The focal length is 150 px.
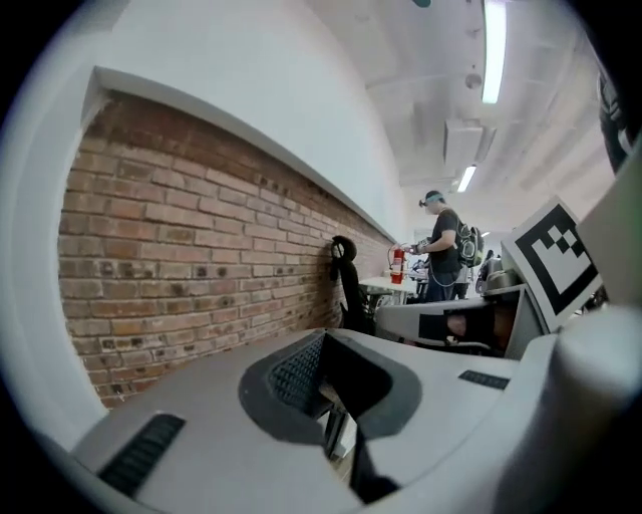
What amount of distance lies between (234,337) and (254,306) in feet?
0.546

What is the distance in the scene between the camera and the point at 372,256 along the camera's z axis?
6.722 ft

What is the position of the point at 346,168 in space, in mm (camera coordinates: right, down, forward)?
(162, -612, 945)

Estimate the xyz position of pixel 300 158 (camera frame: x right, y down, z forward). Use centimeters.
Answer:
(-10.1, -45.0, 61.2)

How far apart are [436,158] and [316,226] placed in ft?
10.394

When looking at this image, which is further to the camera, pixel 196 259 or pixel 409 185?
pixel 409 185

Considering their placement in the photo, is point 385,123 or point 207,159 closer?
point 207,159

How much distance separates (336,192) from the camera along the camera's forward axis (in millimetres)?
963

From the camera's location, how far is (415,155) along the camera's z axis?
7.861ft

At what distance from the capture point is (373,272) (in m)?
2.157

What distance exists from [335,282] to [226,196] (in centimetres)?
98.5

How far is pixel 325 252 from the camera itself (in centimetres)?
109.7

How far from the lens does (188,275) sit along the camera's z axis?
1.377 feet

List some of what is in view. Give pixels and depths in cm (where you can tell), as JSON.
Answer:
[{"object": "white table", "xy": [381, 284], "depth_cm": 156.7}, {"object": "black office chair", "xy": [345, 277], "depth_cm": 85.6}, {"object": "standing person", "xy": [441, 251]}, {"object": "brick wall", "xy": [191, 251], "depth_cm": 42.6}, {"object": "red fire extinguisher", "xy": [396, 264], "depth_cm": 168.2}]

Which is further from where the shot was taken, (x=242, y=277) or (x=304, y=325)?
(x=304, y=325)

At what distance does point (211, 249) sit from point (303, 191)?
59.8cm

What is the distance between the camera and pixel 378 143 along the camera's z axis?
5.209 feet

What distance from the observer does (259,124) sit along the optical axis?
419mm
